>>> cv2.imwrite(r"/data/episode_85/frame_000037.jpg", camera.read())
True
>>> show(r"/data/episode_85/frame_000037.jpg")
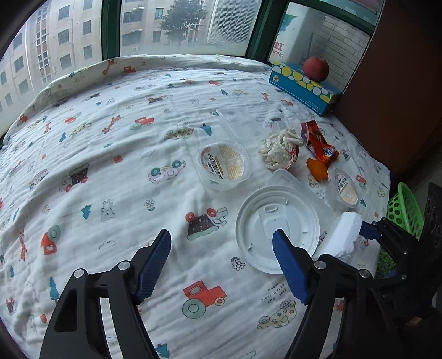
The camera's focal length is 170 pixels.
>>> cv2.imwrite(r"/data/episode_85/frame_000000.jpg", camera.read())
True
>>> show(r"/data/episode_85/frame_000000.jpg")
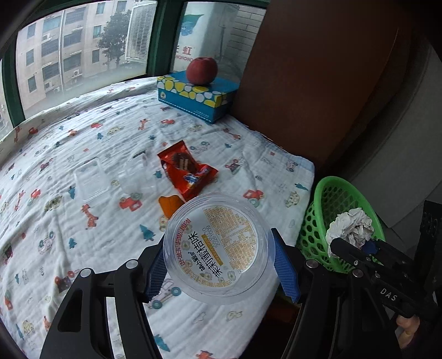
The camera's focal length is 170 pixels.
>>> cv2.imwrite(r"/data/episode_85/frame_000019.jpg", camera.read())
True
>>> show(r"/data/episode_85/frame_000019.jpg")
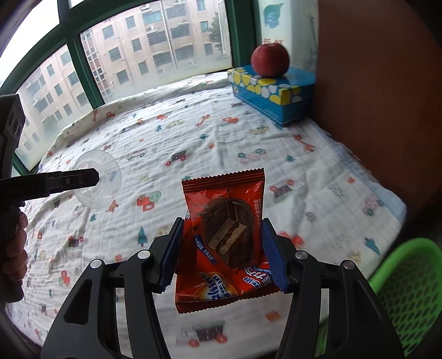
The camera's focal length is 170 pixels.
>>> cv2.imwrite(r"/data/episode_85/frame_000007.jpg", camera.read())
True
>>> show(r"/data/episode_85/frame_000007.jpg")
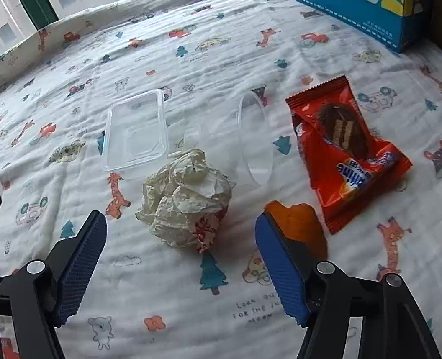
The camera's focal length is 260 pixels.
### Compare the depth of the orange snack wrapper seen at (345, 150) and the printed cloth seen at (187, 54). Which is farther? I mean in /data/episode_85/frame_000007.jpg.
printed cloth

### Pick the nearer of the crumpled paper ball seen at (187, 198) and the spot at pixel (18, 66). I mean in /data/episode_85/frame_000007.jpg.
crumpled paper ball seen at (187, 198)

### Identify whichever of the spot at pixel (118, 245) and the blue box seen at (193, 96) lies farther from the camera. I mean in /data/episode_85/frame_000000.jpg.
blue box seen at (193, 96)

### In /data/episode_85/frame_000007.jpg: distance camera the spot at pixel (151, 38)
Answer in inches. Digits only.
14.0

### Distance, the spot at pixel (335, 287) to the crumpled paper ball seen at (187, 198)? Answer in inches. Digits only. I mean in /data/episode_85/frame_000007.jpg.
3.6

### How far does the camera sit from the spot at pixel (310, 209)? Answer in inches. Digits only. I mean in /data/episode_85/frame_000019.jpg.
8.0

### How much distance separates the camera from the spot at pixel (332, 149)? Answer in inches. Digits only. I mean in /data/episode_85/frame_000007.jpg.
6.5

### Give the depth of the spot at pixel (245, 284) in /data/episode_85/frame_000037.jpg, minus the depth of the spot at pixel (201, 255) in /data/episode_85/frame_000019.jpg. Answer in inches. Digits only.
2.0

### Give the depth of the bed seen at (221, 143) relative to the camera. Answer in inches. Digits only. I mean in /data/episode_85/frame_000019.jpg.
12.6

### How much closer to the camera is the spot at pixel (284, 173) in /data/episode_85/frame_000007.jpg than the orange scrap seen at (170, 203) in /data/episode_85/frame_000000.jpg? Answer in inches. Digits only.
2.1

